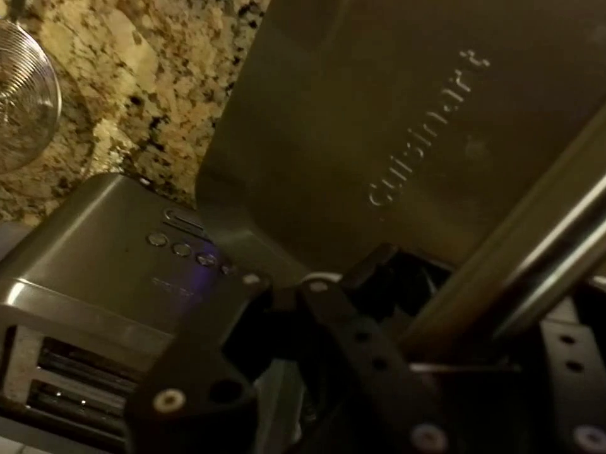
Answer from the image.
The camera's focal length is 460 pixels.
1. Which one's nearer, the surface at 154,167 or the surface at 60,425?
the surface at 60,425
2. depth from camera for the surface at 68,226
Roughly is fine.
roughly 39 centimetres
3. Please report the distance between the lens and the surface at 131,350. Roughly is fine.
roughly 34 centimetres
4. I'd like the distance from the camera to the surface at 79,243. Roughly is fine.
roughly 38 centimetres
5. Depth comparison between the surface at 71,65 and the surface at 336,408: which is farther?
the surface at 71,65
